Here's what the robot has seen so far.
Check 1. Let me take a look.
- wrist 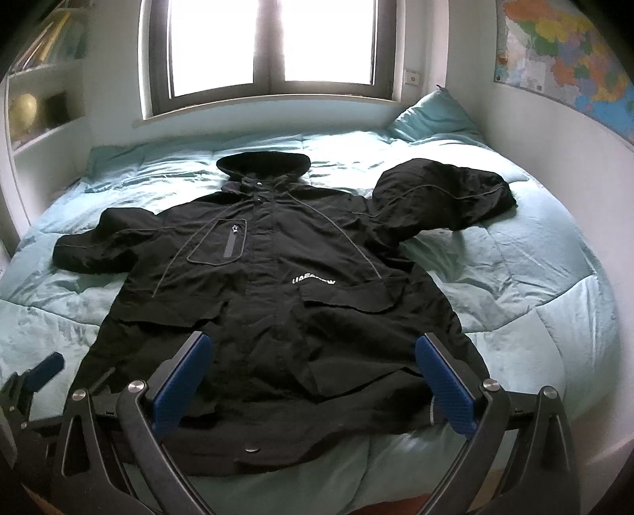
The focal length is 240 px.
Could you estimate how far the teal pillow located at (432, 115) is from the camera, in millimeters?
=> It's roughly 791 mm from the lens.
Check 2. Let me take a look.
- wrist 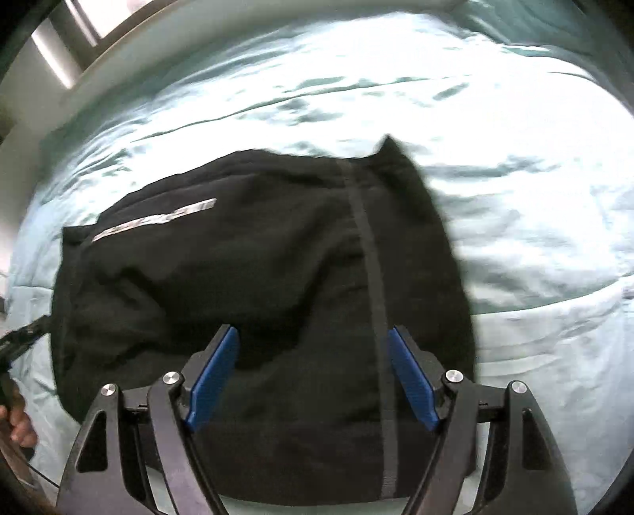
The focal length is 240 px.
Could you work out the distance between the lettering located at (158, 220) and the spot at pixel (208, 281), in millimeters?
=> That's roughly 77 mm.
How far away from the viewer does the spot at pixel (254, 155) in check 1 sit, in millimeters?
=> Around 686 mm.
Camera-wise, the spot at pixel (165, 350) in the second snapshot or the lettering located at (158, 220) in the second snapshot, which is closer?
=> Looks like the spot at pixel (165, 350) in the second snapshot.
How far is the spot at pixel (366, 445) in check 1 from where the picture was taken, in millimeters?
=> That's 183 mm.
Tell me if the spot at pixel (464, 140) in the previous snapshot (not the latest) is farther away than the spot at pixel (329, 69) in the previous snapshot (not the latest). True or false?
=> False.
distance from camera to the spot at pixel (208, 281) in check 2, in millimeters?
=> The spot at pixel (208, 281) in check 2 sits about 153 mm away.
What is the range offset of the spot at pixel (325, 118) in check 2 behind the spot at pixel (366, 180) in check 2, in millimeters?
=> The spot at pixel (325, 118) in check 2 is 90 mm farther back.
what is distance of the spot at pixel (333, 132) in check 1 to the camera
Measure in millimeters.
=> Roughly 954 mm from the viewpoint.
